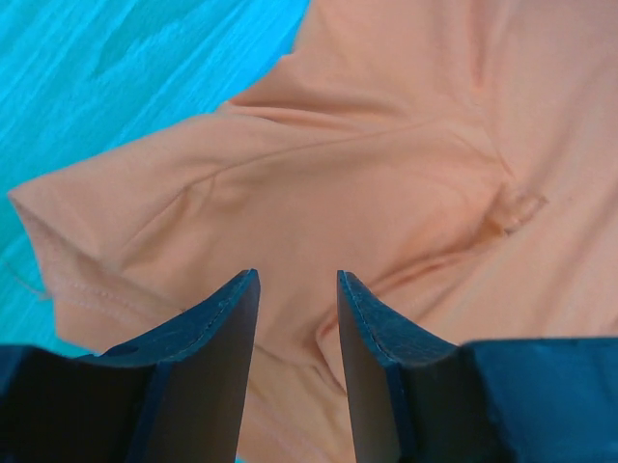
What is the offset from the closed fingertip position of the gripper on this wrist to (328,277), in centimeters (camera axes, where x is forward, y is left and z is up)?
(6.5, -1.5, -0.7)

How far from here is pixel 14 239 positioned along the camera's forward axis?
0.618ft

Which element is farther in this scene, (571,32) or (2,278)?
(571,32)

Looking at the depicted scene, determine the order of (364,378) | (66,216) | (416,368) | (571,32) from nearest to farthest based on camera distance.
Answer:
(416,368) < (364,378) < (66,216) < (571,32)

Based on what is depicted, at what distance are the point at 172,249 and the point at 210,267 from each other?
22 mm

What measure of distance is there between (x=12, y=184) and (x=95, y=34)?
0.09m

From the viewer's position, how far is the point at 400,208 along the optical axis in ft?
0.72

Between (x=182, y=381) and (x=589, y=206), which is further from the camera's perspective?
(x=589, y=206)

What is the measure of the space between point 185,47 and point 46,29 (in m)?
0.07

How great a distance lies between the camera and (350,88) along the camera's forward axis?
210mm

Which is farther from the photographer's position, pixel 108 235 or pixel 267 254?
pixel 267 254

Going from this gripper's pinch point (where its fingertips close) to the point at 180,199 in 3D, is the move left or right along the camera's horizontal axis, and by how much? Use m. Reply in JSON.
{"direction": "left", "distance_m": 0.060}

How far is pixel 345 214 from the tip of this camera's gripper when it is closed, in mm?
75

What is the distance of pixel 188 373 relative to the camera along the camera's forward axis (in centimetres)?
6.6

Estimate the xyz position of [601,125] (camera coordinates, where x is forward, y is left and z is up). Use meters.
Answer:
(0.237, -0.184, 0.071)

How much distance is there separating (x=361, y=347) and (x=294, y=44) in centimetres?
18.1

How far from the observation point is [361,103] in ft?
0.69

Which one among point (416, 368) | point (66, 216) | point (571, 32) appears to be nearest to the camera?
point (416, 368)

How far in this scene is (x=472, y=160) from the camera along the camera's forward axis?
22.5 centimetres

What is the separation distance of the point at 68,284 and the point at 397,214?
7.14 inches

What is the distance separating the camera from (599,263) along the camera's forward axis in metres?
0.24

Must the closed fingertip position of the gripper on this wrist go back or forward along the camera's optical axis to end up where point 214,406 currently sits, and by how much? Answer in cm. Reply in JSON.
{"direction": "back", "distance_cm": 6.7}

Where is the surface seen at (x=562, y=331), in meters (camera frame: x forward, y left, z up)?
(0.240, -0.161, -0.061)

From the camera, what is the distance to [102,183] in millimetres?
176

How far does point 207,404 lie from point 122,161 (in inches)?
5.54

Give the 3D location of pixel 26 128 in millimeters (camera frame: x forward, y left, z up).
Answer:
(187, 143, 54)

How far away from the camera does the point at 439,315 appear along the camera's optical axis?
22.6cm
